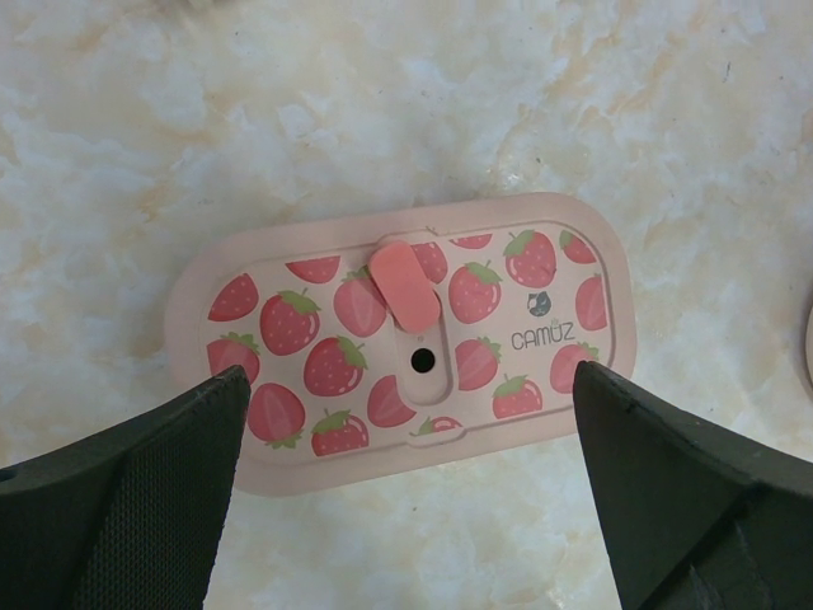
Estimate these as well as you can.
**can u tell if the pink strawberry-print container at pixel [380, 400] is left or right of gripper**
Left for the pink strawberry-print container at pixel [380, 400].

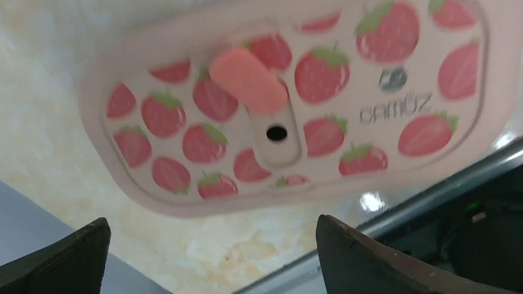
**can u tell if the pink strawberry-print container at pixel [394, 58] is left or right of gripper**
Right for the pink strawberry-print container at pixel [394, 58].

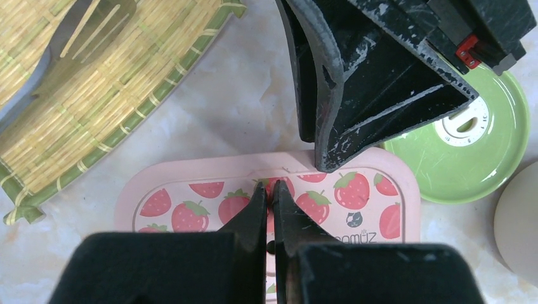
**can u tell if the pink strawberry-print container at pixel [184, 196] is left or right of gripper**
Left for the pink strawberry-print container at pixel [184, 196].

